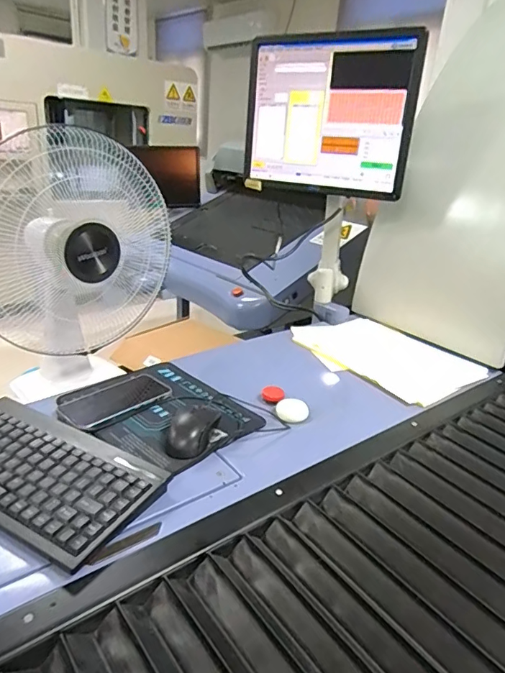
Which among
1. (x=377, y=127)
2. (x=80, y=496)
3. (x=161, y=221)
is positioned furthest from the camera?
(x=161, y=221)

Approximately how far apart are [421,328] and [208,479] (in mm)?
662

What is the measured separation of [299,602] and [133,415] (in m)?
0.351

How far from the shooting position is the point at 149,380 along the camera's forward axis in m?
0.767

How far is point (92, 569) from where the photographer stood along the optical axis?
0.440 m

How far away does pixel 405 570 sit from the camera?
0.481 m

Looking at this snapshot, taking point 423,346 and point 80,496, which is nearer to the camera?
point 80,496

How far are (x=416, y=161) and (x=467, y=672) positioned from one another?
0.931m

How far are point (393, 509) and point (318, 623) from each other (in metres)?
0.187

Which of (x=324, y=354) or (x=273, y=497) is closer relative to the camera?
(x=273, y=497)

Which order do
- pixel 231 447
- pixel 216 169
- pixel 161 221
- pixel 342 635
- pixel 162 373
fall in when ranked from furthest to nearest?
1. pixel 216 169
2. pixel 161 221
3. pixel 162 373
4. pixel 231 447
5. pixel 342 635

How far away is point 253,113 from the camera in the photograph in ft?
3.487

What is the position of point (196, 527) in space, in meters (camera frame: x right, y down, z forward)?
(-0.060, 0.204, 0.499)

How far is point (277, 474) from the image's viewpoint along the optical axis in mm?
589

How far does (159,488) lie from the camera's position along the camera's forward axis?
0.531 metres

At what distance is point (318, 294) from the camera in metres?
1.124

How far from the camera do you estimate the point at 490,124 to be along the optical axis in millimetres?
926

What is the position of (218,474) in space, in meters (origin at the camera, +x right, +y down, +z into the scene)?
(-0.043, 0.171, 0.581)

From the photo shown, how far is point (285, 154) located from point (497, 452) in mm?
753

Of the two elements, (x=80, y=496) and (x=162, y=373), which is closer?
(x=80, y=496)

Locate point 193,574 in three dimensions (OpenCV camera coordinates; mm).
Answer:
(-57, 233, 457)

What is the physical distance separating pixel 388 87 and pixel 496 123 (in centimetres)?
22.4

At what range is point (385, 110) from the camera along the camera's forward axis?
92.2 cm
